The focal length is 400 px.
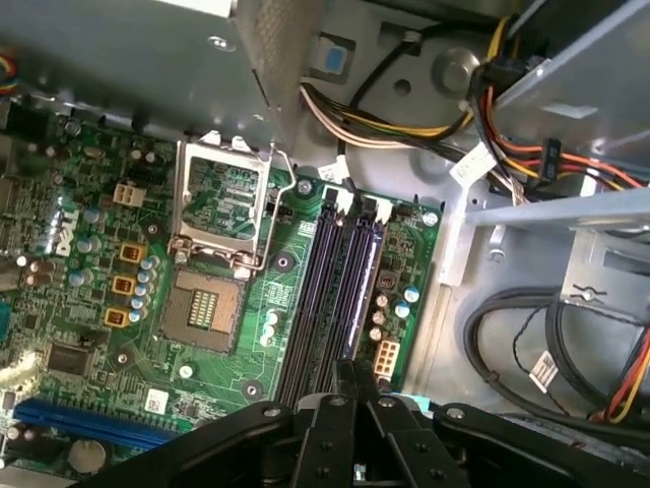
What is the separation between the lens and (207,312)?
225 mm

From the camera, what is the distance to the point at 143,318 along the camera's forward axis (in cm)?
22.3

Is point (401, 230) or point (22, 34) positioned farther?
point (401, 230)

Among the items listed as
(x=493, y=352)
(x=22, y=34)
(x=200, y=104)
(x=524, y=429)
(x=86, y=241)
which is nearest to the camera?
(x=524, y=429)

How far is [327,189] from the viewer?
0.206 meters

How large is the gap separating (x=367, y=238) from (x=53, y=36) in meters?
0.155

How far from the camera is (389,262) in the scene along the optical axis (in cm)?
22.5

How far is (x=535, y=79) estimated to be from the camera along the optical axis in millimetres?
152

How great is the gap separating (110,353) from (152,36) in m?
0.186

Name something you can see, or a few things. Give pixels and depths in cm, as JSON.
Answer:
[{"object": "ram", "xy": [363, 281], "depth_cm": 21.0}, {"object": "green motherboard", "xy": [102, 234], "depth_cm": 22.2}, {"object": "CPU socket", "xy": [202, 306], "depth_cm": 22.4}]

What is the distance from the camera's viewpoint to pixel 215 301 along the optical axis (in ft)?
0.735

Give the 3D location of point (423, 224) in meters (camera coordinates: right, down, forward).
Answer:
(0.055, -0.014, 0.226)

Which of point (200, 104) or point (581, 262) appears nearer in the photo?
point (200, 104)

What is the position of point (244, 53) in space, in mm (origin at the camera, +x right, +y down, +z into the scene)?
(-20, -47, 97)

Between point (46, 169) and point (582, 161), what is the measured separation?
0.287 m

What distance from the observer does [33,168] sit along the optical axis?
215 millimetres

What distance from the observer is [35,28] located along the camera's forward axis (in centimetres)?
11.7

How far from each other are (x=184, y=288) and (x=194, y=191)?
0.176 ft
